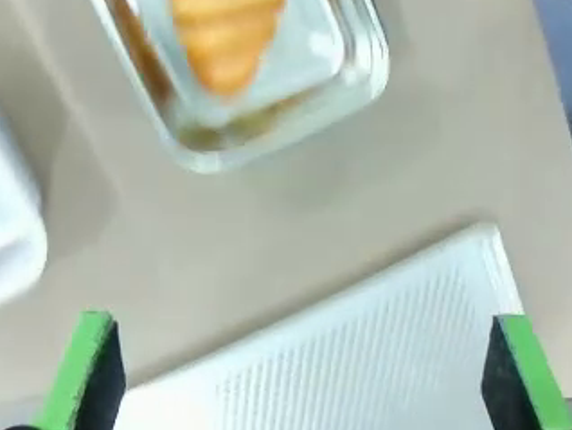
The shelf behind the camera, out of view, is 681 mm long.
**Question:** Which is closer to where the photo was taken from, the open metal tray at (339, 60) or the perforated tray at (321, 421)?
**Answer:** open metal tray

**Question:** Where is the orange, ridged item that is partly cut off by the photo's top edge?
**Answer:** In the shiny silvery container

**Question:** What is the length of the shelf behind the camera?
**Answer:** The shelf is 681 mm long.

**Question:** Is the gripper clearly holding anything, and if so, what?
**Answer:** No, its fingers are apart and it isn't clearly holding anything.

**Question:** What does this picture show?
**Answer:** It shows a blurry view down onto a beige surface with several pale or shiny objects on it, seen between two gripper fingers.

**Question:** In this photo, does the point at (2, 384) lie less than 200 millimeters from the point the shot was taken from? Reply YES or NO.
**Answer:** NO

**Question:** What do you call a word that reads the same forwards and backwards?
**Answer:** A palindrome

